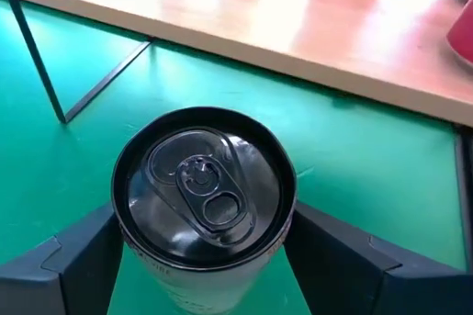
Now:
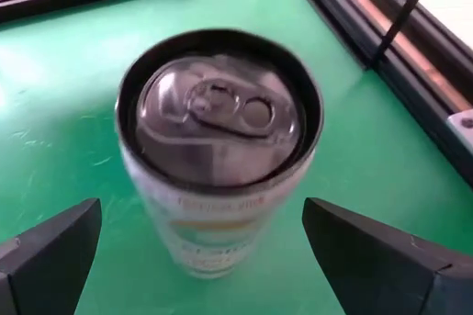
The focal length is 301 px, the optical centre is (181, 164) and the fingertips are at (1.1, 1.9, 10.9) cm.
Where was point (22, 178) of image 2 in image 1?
[107, 156]
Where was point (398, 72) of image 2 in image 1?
out of view
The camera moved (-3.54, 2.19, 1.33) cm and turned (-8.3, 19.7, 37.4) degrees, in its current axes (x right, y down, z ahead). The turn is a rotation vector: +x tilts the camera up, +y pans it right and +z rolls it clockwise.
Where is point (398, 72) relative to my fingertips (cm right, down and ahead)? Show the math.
Match in image 1: out of view, so can't triangulate
Estimated depth ≈ 26.5 cm
Right of the camera ≈ 19.4 cm
Down from the camera ≈ -8.2 cm
Offset = (right, down, depth) - fingertips = (19.4, -8.2, 26.5) - (1.1, 1.9, 10.9) = (18.3, -10.1, 15.6) cm
Between the fingers? no
